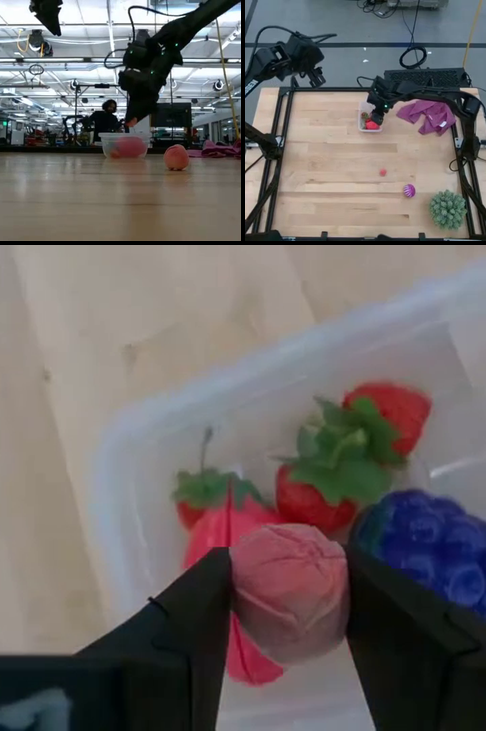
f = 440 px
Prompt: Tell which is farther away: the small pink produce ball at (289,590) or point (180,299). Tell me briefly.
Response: Point (180,299).

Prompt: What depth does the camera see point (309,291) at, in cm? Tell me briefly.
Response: Approximately 19.8 cm.

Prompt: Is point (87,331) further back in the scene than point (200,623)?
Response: yes

